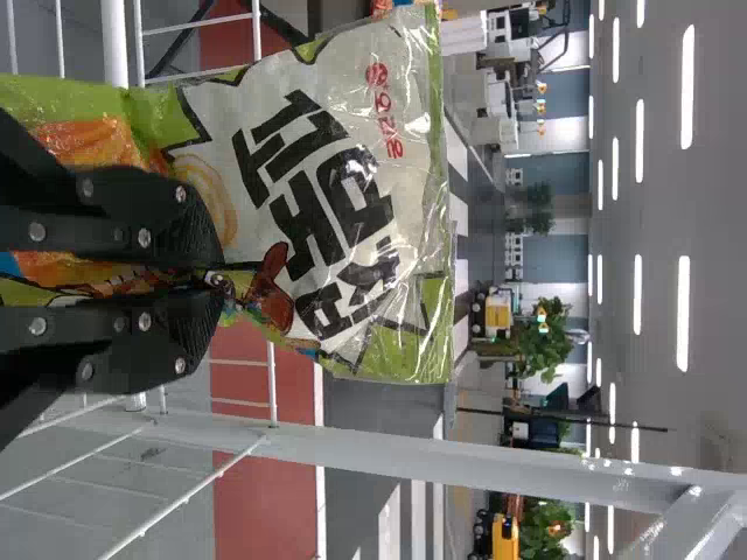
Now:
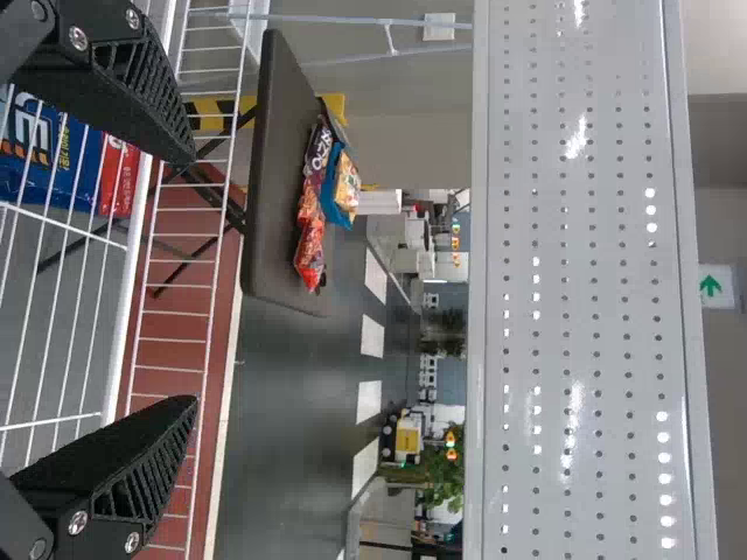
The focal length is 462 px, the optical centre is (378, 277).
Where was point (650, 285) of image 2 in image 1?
out of view
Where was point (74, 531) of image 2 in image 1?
on the gripper
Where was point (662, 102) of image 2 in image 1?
out of view
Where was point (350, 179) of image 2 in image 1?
out of view
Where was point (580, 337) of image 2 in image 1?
out of view
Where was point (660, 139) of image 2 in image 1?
out of view
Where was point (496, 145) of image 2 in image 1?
out of view
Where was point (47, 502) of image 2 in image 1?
on the gripper
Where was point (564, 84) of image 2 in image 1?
out of view
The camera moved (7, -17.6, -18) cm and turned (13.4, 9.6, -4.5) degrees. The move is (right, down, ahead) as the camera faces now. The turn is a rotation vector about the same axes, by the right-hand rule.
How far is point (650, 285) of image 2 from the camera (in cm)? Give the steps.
In image 1: out of view, so can't triangulate
Depth ≈ 38.8 cm
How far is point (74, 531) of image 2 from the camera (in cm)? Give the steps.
In image 1: it moves with the camera, so can't triangulate
Depth ≈ 9.2 cm
